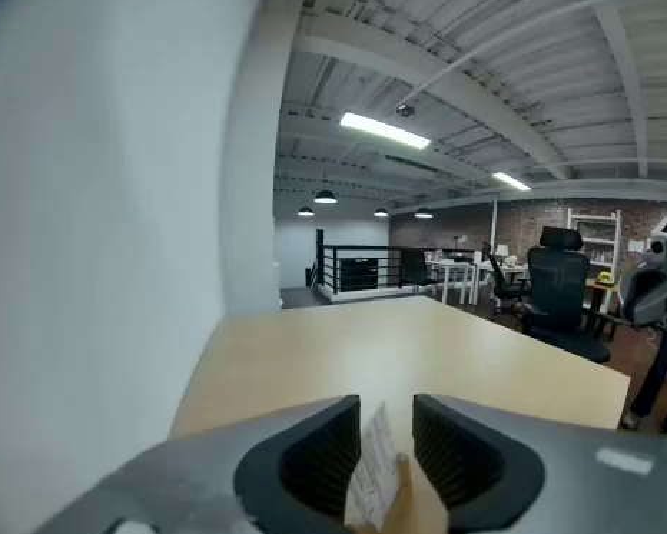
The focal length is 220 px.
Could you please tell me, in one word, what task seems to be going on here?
Gripping
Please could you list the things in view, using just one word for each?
Gripper, table, wall, chairs, desks, railing, shelves, lamps, ceiling
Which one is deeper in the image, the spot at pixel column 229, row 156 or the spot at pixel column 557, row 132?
That's the spot at pixel column 557, row 132.
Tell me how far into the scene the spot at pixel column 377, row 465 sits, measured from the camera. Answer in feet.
0.5 feet, roughly.
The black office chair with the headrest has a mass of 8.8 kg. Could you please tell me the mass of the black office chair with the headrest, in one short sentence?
The chair's mass is 8.8 kg.
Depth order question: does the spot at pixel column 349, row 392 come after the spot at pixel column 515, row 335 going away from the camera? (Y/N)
N
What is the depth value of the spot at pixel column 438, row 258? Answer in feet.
10.6 feet from the camera.
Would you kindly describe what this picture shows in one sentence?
A gripper with two dark, ribbed fingers is in front of a pale wooden table in an open office with black chairs, white desks, a brick wall and a white beamed ceiling.
